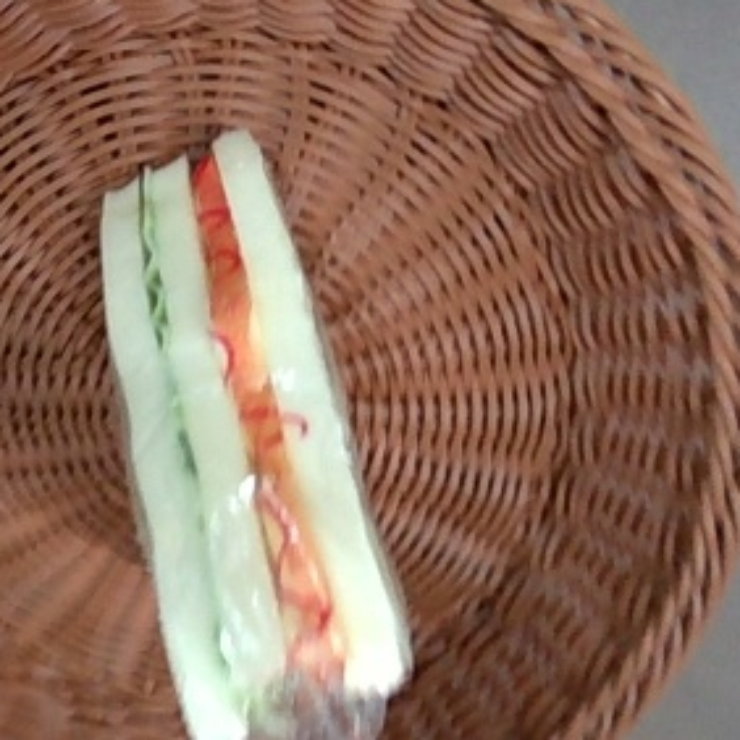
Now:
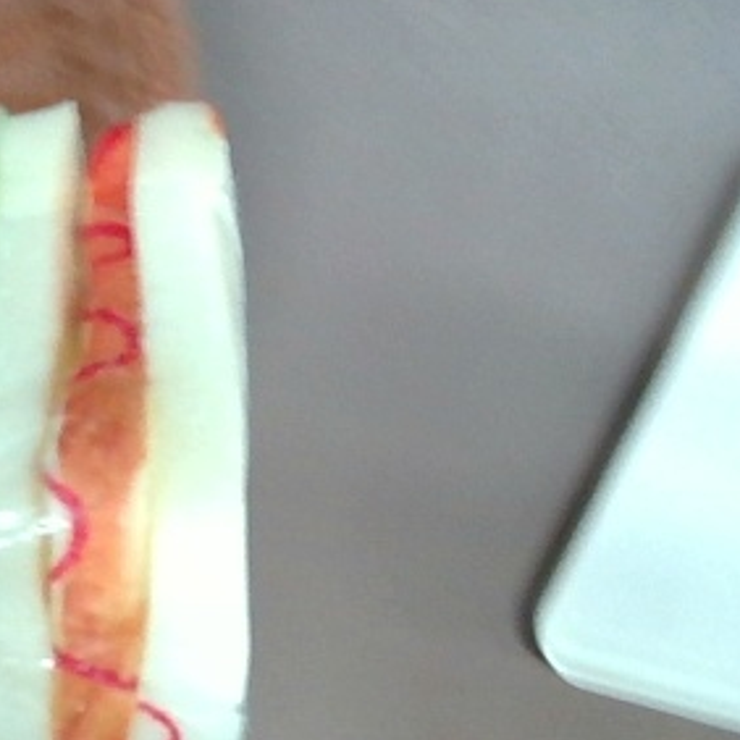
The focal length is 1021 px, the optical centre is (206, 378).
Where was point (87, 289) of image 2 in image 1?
moved
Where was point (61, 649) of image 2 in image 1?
moved
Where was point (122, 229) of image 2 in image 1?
moved
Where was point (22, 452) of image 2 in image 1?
moved
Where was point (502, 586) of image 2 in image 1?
out of view
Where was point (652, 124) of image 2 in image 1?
out of view
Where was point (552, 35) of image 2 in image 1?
out of view
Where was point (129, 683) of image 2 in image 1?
moved
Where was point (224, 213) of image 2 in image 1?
moved
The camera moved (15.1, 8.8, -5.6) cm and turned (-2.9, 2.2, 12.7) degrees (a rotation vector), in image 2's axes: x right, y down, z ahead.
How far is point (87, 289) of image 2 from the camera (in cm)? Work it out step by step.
Match in image 1: it moved, so can't triangulate
Depth: about 11.8 cm
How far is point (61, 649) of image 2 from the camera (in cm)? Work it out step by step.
Match in image 1: it moved, so can't triangulate
Depth: about 10.7 cm
